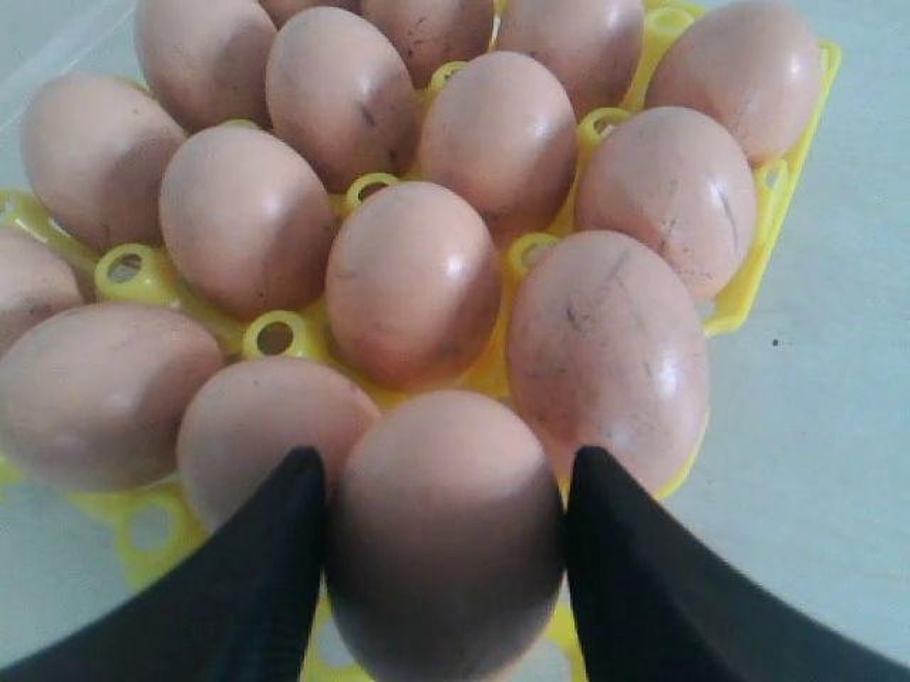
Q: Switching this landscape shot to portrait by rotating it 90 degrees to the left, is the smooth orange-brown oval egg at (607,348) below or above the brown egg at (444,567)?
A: above
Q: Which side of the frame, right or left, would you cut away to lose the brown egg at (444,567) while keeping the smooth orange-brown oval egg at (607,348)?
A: left
